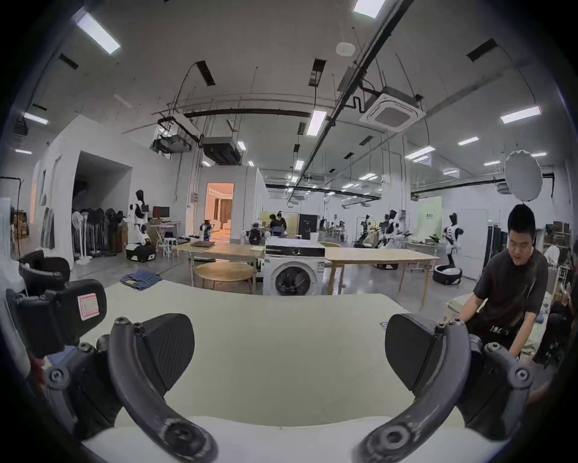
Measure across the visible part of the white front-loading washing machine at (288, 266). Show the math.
True size ≈ 59.4 cm
Endpoints: (262, 266), (324, 267)
Size in pixels = √((324 − 262)² + (267 − 266)²) = 62 px
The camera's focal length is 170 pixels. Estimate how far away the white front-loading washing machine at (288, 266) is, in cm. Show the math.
Depth = focal length × true size ÷ size in pixels = 170 × 59.4 ÷ 62 = 162.9 cm
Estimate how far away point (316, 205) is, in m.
8.127
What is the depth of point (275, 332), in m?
0.700
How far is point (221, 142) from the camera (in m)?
4.619
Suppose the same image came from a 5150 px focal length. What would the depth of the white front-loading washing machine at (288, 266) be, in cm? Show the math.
Depth = focal length × true size ÷ size in pixels = 5150 × 59.4 ÷ 62 = 4934.0 cm
